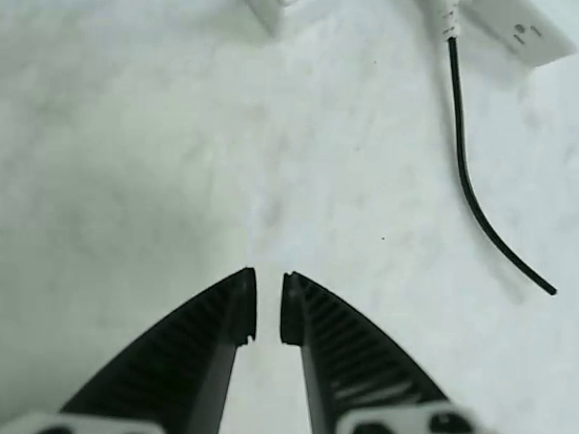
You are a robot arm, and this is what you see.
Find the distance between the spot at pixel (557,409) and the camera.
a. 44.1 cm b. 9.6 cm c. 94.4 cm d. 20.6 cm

d.

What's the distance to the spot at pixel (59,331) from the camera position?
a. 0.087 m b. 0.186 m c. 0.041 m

b.

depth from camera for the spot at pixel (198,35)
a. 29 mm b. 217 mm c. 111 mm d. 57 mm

b.

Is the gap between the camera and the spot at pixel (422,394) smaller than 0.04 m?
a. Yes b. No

b.

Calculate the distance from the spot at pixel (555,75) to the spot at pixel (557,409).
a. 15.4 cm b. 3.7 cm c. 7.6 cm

a.

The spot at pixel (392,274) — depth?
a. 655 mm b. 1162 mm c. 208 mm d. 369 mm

c.

